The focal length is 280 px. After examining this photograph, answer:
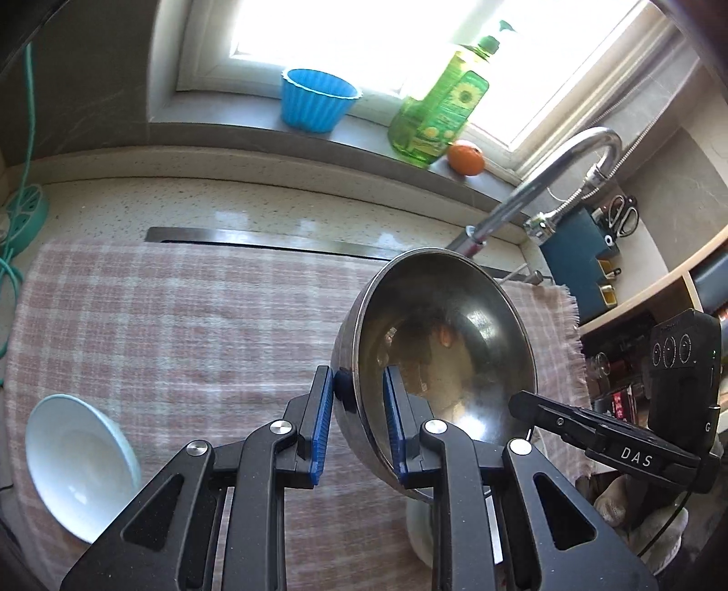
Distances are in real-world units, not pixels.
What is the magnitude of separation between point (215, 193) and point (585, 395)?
2.490 feet

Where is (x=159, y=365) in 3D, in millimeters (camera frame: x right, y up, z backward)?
(-170, -54, -189)

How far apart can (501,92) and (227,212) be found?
602 millimetres

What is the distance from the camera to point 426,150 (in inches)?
15.07

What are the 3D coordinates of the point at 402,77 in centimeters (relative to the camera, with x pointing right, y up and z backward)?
(7.7, 39.5, -37.1)

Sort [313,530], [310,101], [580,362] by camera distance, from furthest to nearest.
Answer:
[580,362] → [310,101] → [313,530]

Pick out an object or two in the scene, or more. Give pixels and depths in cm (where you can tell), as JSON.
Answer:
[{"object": "pale blue bowl", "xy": [77, 459]}, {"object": "large steel bowl", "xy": [445, 336], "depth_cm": 17.8}, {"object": "orange", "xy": [464, 157], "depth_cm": 41.9}, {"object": "green bottle", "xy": [437, 117], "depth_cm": 32.6}, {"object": "pink checked cloth", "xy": [181, 318], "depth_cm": 21.6}, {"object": "blue ribbed cup", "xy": [318, 100], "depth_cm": 27.6}]

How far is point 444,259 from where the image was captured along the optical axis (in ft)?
0.542

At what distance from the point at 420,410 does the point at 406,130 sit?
40.3cm

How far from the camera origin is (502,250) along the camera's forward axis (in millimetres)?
564

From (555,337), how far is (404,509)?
1.472ft

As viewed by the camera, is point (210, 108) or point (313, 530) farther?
point (210, 108)

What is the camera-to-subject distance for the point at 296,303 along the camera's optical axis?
0.272m

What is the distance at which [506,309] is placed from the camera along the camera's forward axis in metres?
0.179

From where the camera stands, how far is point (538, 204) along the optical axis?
56.6 cm

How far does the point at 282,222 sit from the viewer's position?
0.351 m

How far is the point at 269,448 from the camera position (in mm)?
69

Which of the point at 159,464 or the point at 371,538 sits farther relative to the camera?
the point at 371,538
